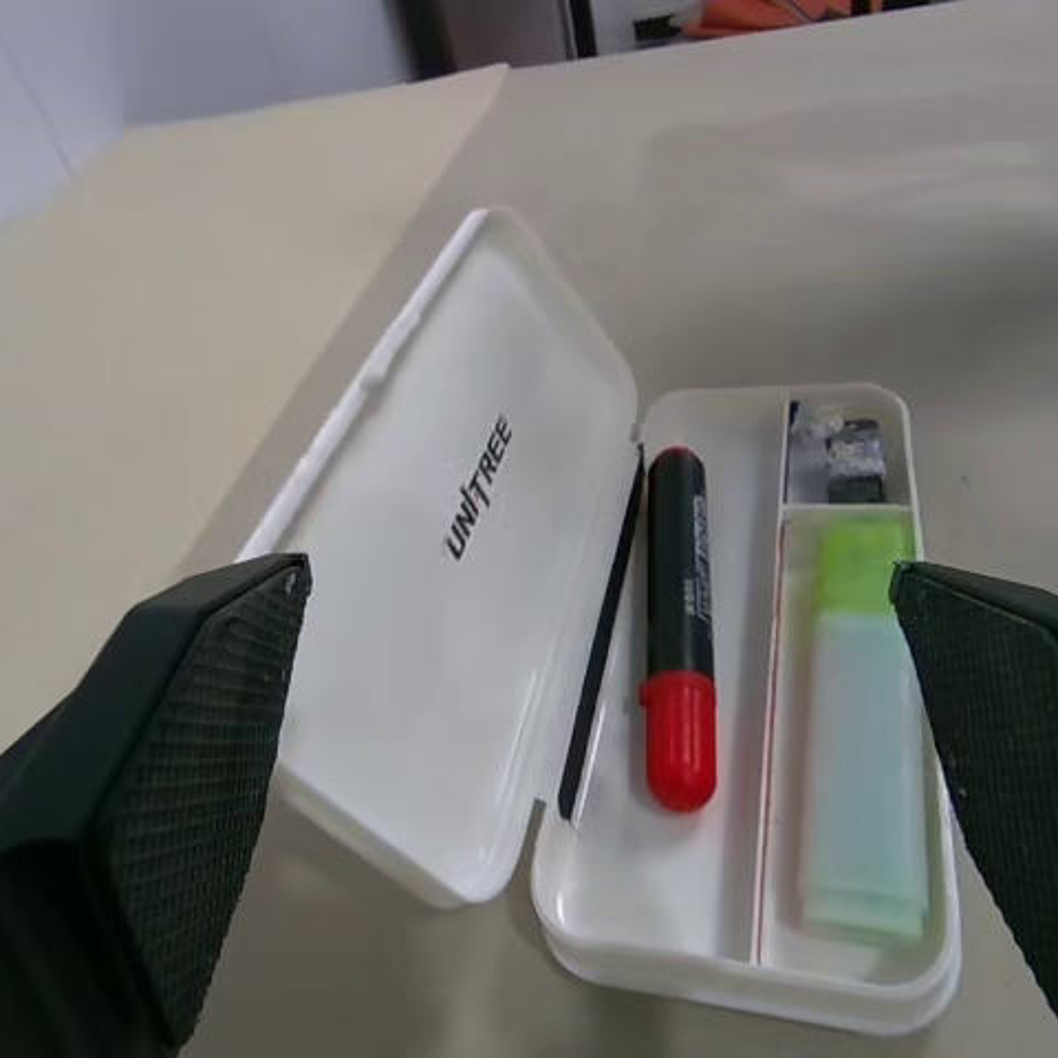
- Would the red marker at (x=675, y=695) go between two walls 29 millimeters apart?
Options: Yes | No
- Yes
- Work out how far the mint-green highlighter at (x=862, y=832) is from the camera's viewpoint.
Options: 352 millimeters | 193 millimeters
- 193 millimeters
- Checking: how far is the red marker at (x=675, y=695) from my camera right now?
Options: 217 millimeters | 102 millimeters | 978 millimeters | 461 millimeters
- 217 millimeters
